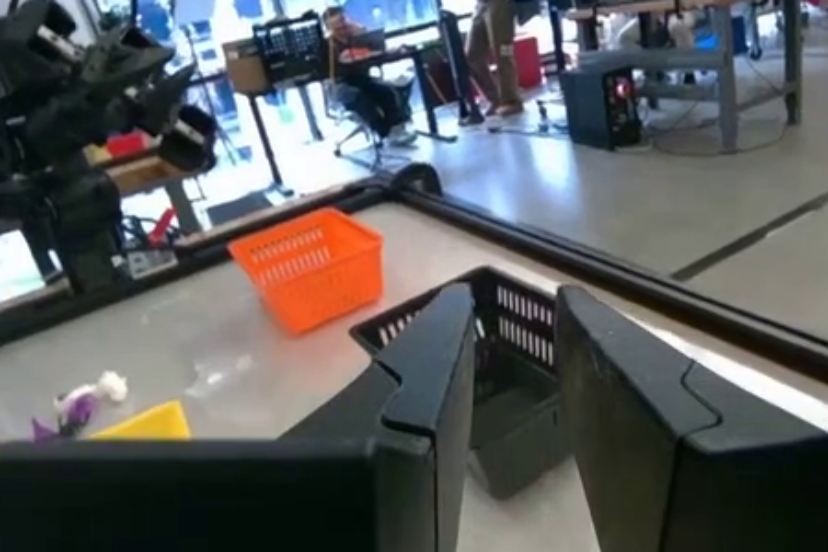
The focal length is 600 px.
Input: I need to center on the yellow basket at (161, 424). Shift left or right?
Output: Left
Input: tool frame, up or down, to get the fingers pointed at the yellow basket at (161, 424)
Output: Down
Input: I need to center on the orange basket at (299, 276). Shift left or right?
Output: Left
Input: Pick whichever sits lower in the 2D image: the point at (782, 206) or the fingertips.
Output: The fingertips
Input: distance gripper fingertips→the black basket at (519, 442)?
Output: Roughly 0.198 metres
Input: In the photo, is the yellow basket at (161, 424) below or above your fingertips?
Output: Below
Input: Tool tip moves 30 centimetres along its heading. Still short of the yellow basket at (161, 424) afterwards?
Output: No
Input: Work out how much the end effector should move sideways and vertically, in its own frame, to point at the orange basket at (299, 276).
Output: Left 0.154 metres and down 0.166 metres
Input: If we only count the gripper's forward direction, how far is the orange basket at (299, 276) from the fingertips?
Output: Roughly 0.358 metres
